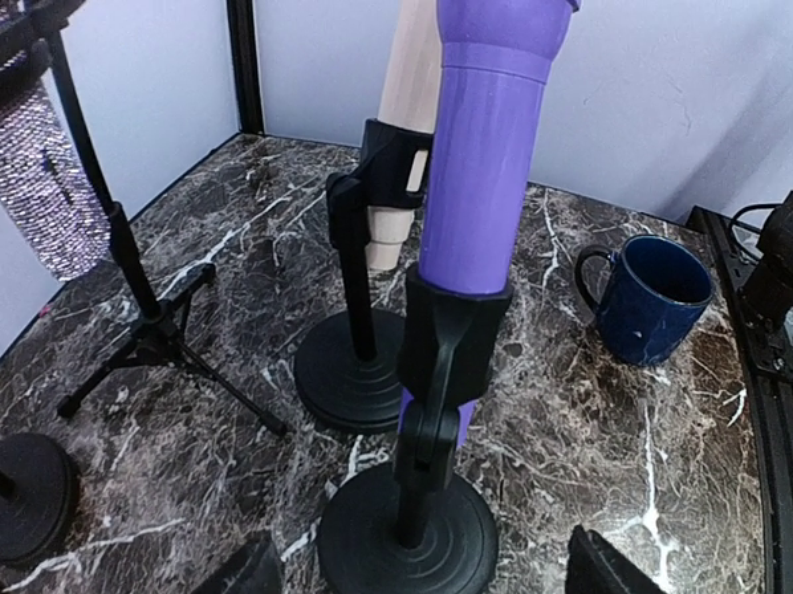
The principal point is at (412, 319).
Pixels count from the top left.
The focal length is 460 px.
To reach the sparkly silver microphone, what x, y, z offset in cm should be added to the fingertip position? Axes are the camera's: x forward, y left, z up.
(4.0, 14.4, 10.1)
